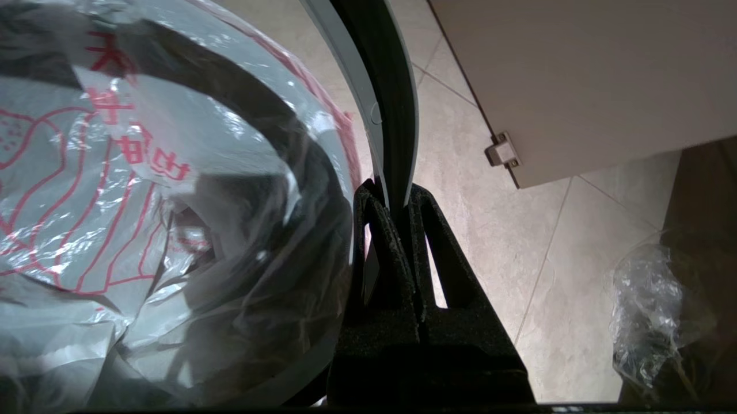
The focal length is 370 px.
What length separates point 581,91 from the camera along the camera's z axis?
0.426 m

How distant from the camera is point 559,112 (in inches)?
18.17

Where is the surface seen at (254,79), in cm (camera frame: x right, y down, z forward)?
(-5.8, -6.5, 18.6)

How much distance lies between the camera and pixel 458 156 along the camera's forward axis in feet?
1.833

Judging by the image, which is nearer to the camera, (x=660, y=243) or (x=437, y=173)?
(x=437, y=173)

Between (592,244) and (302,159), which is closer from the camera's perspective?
(302,159)

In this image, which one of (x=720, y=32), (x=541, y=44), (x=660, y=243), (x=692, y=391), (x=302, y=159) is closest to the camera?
(x=302, y=159)

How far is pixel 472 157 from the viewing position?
56.5cm

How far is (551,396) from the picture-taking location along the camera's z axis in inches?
22.27

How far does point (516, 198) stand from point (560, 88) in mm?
184

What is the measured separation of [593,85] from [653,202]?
389mm

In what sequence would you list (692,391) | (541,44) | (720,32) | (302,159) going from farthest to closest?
(692,391) → (541,44) → (720,32) → (302,159)

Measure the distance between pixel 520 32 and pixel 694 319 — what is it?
0.497m

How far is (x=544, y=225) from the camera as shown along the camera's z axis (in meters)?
0.588

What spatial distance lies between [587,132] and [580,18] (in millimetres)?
128

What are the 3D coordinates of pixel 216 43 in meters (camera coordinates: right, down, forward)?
(-0.075, -0.081, 0.180)

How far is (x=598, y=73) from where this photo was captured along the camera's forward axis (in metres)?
0.402

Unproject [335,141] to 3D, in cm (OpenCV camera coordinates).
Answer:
(-1.7, -3.3, 18.3)

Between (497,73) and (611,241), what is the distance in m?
0.355

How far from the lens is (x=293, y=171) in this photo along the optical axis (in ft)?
0.650

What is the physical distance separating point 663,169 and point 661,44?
44.7 cm

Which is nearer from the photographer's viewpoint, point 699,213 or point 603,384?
point 603,384

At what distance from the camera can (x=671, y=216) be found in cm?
67.2
